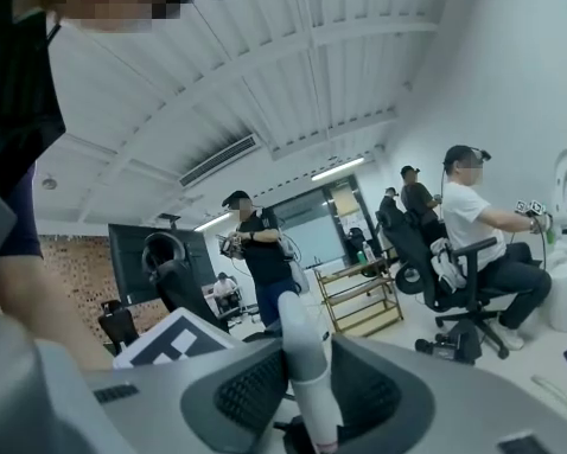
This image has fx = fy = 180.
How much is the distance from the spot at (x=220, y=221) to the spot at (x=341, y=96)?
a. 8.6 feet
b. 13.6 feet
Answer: b
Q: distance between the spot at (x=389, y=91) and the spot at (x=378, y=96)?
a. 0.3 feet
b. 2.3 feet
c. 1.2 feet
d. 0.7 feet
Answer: d
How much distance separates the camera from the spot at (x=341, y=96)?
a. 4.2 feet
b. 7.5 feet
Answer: b
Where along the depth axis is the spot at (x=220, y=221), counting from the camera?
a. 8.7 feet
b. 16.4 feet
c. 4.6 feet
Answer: b
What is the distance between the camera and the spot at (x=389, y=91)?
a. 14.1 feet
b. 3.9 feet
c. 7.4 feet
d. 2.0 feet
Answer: c
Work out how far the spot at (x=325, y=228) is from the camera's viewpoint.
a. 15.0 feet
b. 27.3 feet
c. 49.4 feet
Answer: a
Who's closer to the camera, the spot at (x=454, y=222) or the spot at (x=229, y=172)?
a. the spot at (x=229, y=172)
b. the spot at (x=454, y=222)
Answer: b
